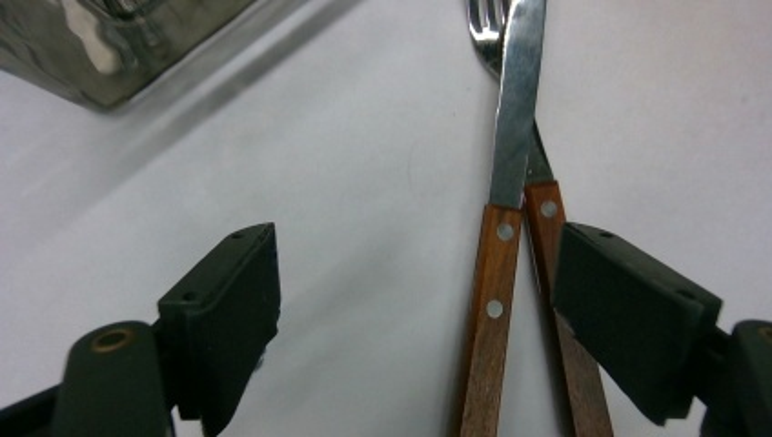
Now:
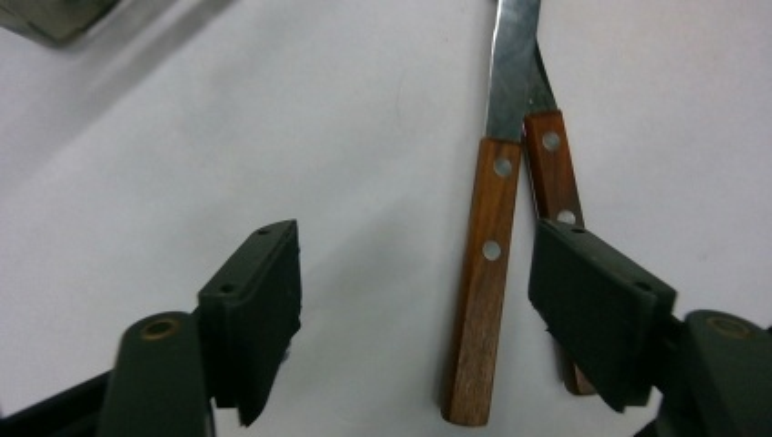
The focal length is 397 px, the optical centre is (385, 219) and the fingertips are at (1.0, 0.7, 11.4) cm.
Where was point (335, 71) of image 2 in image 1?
[353, 139]
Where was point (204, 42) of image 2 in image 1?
[235, 110]
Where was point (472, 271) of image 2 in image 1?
[476, 327]
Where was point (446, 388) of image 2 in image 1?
out of view
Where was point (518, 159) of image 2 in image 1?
[518, 225]
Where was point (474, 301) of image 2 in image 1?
[478, 356]
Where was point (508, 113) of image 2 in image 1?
[510, 182]
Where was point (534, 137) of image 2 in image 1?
[533, 205]
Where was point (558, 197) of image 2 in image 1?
[555, 259]
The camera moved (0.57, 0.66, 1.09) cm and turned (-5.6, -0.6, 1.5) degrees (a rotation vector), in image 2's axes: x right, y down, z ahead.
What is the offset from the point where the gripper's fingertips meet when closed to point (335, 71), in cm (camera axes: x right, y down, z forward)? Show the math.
In image 1: (353, 139)
Lens distortion: small
With the camera's turn undone = (353, 139) rotated by (5.6, 0.6, -1.5) degrees = (354, 99)
Disparity in y = 99 - 71 = 28 px
Pixels from centre = 99 - 219 = -120 px
Depth = (focal length * move down - pixels from centre * move ahead) / disparity = (397 * 0.66 - (-120) * 1.09) / 28 = (262.02 - (-130.8)) / 28 = 392.82 / 28 = 14.0 cm
Right of the camera = (x - centre x) * depth / focal length = (335 - 385) * 14.0 / 397 = -1.8 cm
Down from the camera = (y - centre y) * depth / focal length = (71 - 219) * 14.0 / 397 = -5.2 cm
Offset = (right, down, depth) - fingertips = (-1.8, -5.2, 14.0) - (1.0, 0.7, 11.4) = (-2.8, -5.9, 2.6) cm
Is that point where the fingertips would close? no
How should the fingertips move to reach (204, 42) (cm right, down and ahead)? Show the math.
In image 1: (235, 110)
Lens distortion: small
With the camera's turn undone = (235, 110) rotated by (5.6, 0.6, -1.5) degrees = (232, 72)
Disparity in y = 72 - 42 = 30 px
Pixels from centre = 72 - 219 = -147 px
Depth = (focal length * move down - pixels from centre * move ahead) / disparity = (397 * 0.66 - (-147) * 1.09) / 30 = (262.02 - (-160.23)) / 30 = 422.25 / 30 = 14.1 cm
Right of the camera = (x - centre x) * depth / focal length = (204 - 385) * 14.1 / 397 = -6.4 cm
Down from the camera = (y - centre y) * depth / focal length = (42 - 219) * 14.1 / 397 = -6.3 cm
Offset = (right, down, depth) - fingertips = (-6.4, -6.3, 14.1) - (1.0, 0.7, 11.4) = (-7.4, -7.0, 2.7) cm
Is that point where the fingertips would close? no
